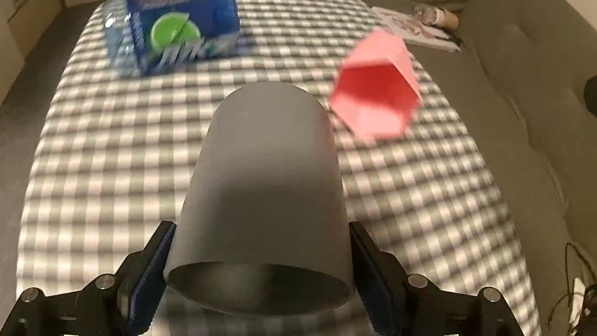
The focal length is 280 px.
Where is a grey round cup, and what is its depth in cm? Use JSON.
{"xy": [261, 239], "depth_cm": 7.5}
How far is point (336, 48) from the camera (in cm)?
27.6
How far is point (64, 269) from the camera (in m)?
0.128
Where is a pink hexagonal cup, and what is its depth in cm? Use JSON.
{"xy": [375, 95], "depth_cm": 19.2}
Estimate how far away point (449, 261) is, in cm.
15.3
